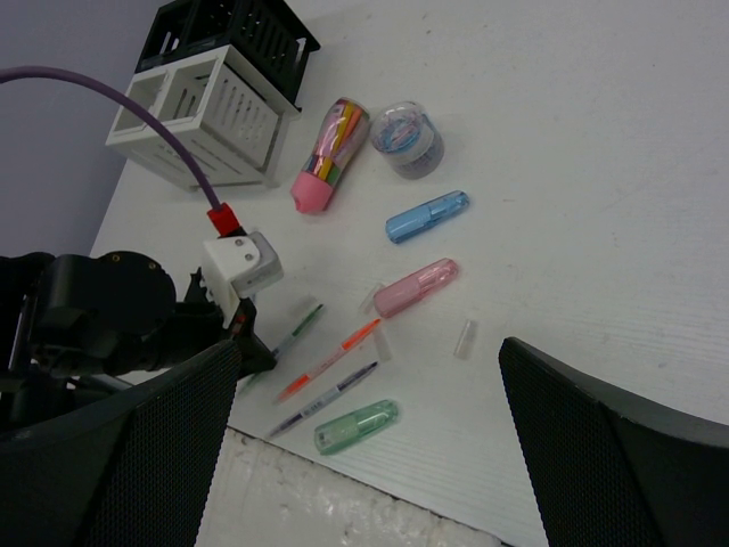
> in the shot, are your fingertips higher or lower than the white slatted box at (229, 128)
In the shot, the fingertips appear lower than the white slatted box at (229, 128).
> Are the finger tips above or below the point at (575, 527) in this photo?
In the photo, the finger tips are above the point at (575, 527).
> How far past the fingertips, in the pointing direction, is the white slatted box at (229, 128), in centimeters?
Looks like 36.9 centimeters.
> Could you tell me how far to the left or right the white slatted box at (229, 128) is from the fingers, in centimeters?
Around 16.1 centimeters left.
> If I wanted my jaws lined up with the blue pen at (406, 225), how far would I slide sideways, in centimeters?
Roughly 3.2 centimeters right.
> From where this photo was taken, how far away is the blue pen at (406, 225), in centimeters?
The depth is 43.5 centimeters.
